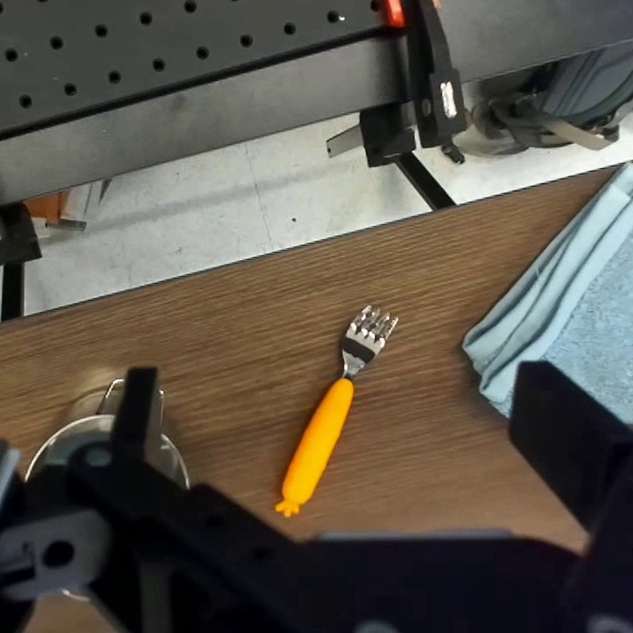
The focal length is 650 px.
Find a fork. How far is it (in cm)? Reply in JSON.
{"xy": [370, 328], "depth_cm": 44.1}
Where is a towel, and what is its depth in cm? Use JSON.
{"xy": [631, 306], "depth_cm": 41.7}
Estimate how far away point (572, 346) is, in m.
0.42
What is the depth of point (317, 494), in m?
0.46
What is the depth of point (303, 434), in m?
0.45
